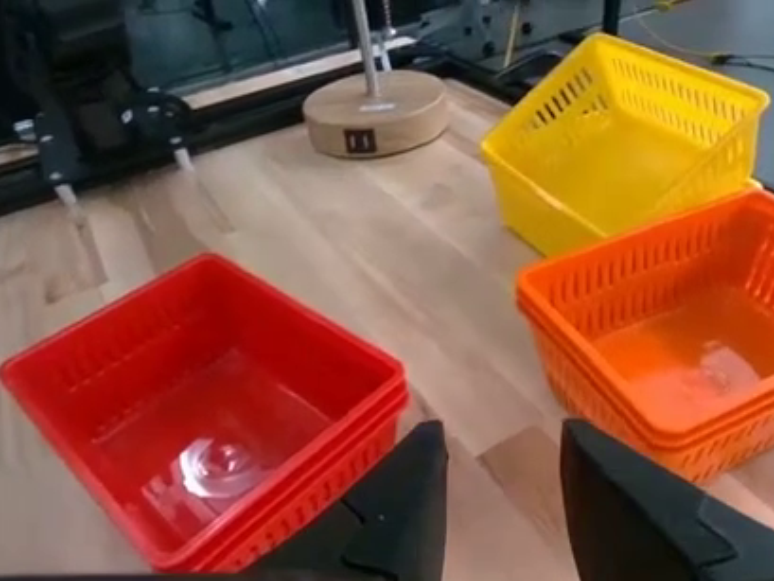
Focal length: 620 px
1. What left-right shift would put the TCP in line with the red baskets near x=203, y=424 in centimeters? It may not be in the frame, in which case answer 'None'.
left by 13.8 centimeters
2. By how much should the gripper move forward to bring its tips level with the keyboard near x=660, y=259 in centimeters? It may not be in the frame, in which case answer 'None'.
None
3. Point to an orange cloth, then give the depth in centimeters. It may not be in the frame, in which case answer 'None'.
None
